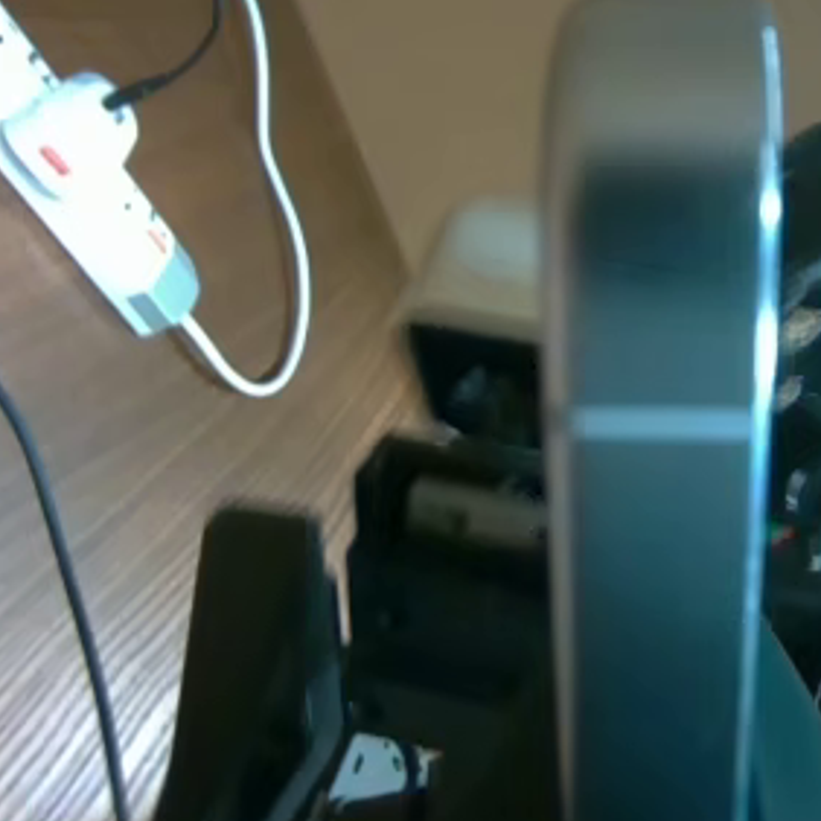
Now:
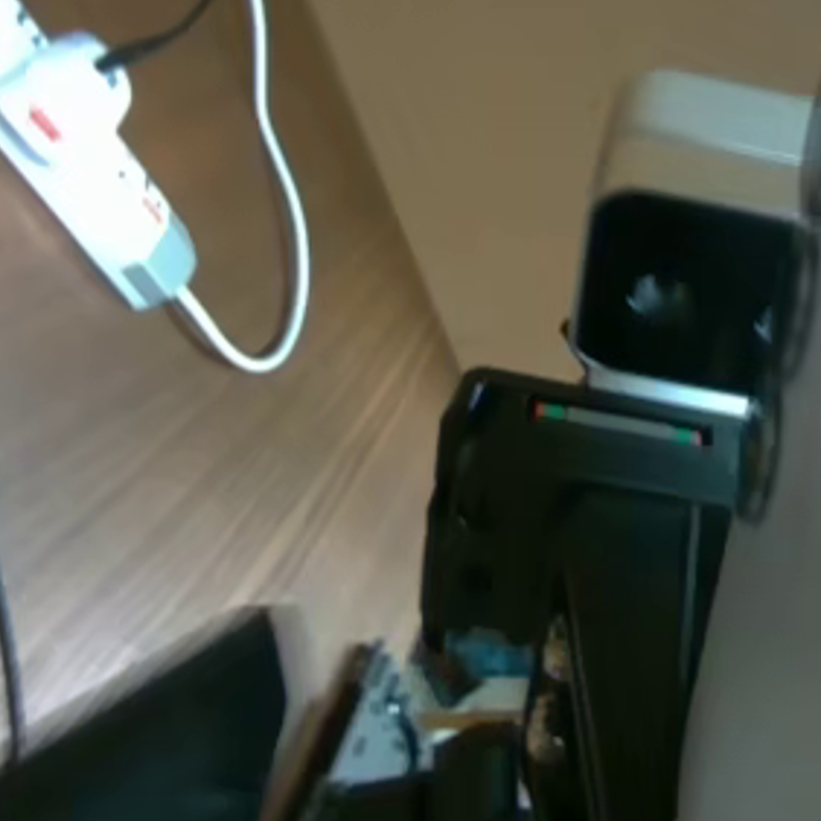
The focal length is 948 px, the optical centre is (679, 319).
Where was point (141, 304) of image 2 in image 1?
[145, 330]
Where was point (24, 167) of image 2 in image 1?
[35, 201]
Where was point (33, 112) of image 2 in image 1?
[43, 148]
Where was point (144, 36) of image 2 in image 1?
[149, 75]
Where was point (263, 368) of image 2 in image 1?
[264, 392]
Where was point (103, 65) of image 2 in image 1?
[110, 103]
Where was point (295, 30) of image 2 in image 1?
[297, 63]
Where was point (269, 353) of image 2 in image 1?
[270, 378]
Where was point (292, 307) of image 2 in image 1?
[294, 332]
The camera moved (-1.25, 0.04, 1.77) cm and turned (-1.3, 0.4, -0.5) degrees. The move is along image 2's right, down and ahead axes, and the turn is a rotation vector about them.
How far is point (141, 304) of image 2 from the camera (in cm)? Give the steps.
Same point in image 1: (145, 330)
Lens distortion: small
Without the rotation = (145, 330) rotated by (1.3, -0.4, 0.5) degrees = (136, 304)
Shift in x = 136 - 141 = -5 px, too small to triangulate
Estimated depth ≈ 54.8 cm
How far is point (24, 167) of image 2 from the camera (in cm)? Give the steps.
Same point in image 1: (35, 201)
Lens distortion: too large to triangulate
Estimated depth ≈ 48.6 cm
